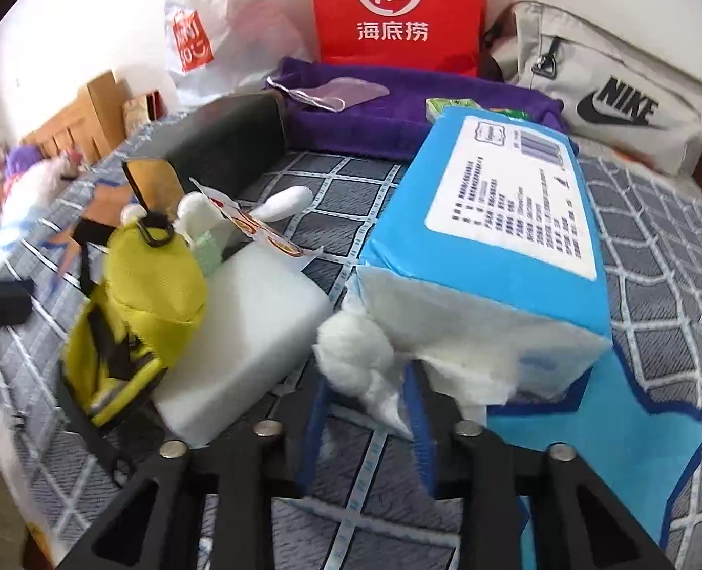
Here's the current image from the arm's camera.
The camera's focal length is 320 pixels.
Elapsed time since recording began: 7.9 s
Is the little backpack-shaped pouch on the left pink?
No, it is yellow-green with black straps.
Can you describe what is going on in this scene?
A black two-jaw gripper is reaching over a dark checked cloth towards some crumpled white tissue by a blue and white package. A small yellow pouch and a white block sit to the left, and a purple cloth-like item, shopping bags and a pale Nike bag are behind.
The tissue pack @ x=494, y=247 — depth?
It's roughly 92 millimetres from the lens.
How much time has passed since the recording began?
7.9 seconds
How far off is the point at x=597, y=175 from whoever took this picture?
Approximately 219 millimetres.
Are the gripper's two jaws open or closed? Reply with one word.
Open
Could you figure out which of the point at x=188, y=215 and the point at x=455, y=463 is farther away?
Looks like the point at x=188, y=215.
Check which of the point at x=484, y=104 and the point at x=349, y=331 is farther from the camera.
The point at x=484, y=104, by depth.
